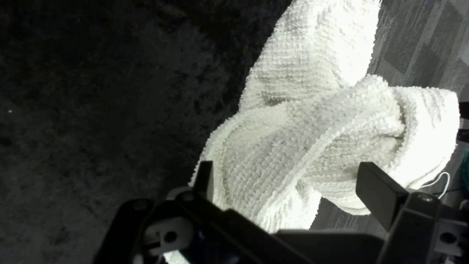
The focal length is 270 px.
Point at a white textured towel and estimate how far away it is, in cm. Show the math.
Pixel: (285, 136)
Endpoints: (249, 74), (429, 181)
Apparent size = sqrt((429 - 249)**2 + (181 - 74)**2) = 209 px
Real size ~ 13.9 cm
Depth = focal length * real size / apparent size = 270 * 13.9 / 209 = 18.0 cm
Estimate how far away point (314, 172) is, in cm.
17.8
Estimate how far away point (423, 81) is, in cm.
174.8
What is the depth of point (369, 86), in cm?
17.0
